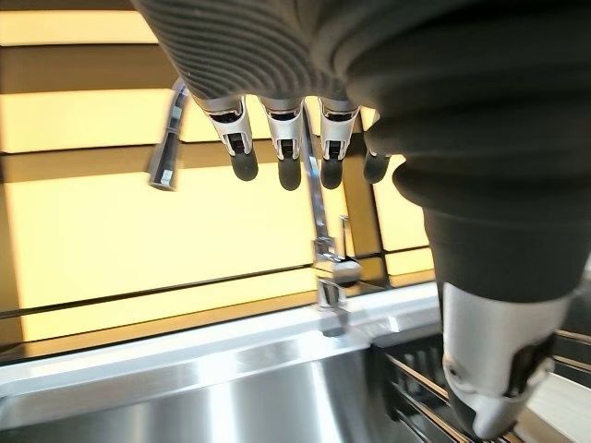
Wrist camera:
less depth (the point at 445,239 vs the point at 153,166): the point at 445,239
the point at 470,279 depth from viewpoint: 2.6 in
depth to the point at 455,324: 3.0 in
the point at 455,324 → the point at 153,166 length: 18.6 in
